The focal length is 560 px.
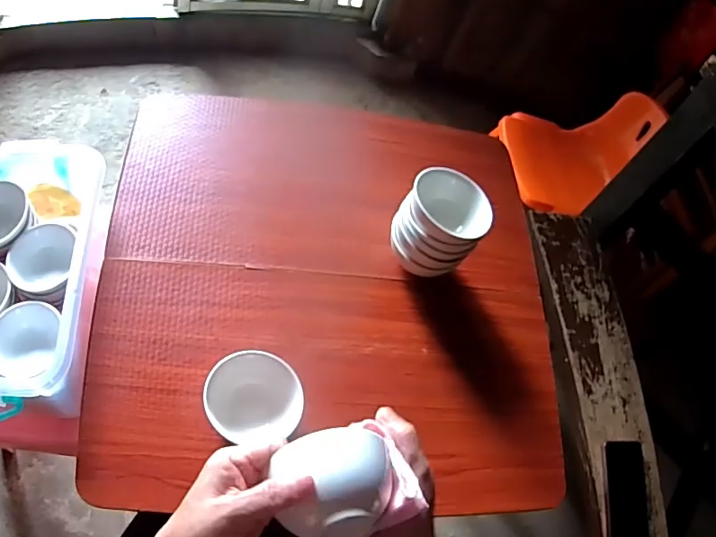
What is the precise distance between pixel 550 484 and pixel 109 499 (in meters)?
0.514

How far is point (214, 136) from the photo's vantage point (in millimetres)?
749

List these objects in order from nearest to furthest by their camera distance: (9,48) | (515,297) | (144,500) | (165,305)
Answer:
(144,500) < (165,305) < (515,297) < (9,48)

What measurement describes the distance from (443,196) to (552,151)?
2.909 feet

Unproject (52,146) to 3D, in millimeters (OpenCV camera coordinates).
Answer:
(-394, -173, 638)

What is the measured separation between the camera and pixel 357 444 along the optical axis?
0.368m

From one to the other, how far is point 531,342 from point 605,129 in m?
0.887

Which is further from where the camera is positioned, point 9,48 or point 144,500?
point 9,48

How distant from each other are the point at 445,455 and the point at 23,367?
1.650ft

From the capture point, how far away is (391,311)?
26.94 inches

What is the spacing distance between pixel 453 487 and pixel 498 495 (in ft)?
0.191

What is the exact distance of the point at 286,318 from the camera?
0.644 meters

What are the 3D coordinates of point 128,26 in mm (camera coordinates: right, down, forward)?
(-680, -770, 1489)

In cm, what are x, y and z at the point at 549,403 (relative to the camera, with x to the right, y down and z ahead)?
(25.3, 17.0, 68.0)

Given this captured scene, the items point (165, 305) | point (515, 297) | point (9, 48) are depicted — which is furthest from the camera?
point (9, 48)

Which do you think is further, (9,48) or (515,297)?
(9,48)

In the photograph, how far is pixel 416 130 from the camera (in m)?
0.878

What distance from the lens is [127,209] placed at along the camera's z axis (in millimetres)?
664

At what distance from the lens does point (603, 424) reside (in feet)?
2.362

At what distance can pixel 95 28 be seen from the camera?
1.454 meters

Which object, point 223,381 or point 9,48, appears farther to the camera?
point 9,48

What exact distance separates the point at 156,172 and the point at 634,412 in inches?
30.38

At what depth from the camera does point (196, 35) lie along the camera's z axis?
1550 millimetres
